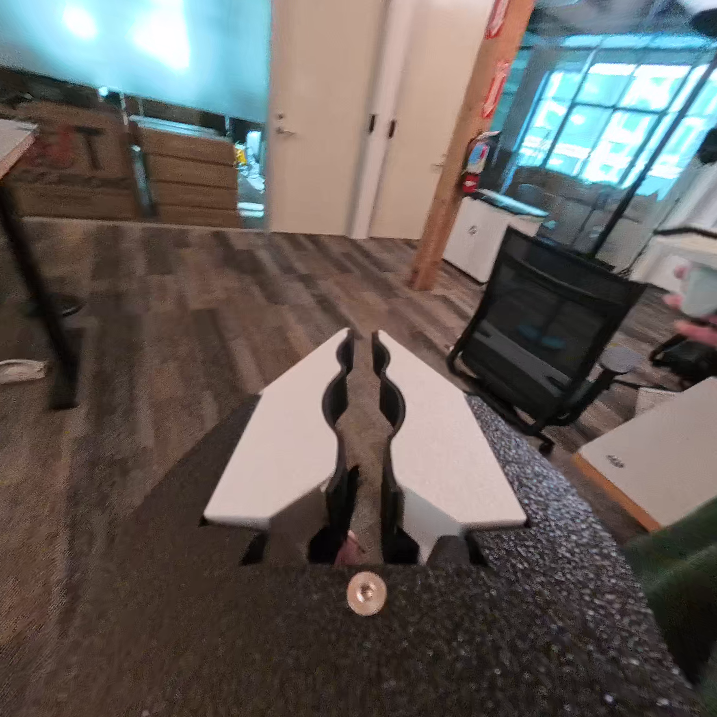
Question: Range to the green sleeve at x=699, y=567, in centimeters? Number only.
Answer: 19.5

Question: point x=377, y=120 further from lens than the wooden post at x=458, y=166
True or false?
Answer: true

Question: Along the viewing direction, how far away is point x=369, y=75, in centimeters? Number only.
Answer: 307.1

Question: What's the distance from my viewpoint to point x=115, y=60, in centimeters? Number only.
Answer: 234.3

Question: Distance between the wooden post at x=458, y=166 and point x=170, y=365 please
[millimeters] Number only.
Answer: 2370

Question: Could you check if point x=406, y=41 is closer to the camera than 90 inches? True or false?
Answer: false

